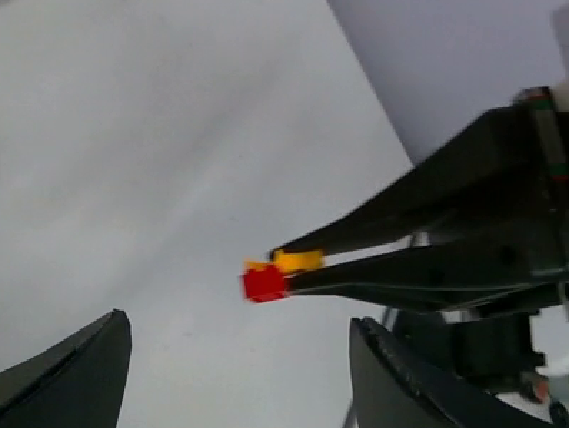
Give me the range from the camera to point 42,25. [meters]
0.357 m
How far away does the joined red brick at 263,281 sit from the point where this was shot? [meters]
0.218 m
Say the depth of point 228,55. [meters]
0.502 m
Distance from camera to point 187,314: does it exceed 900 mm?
no
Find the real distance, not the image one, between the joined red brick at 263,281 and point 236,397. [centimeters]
23.1 cm
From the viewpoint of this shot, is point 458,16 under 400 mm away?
no
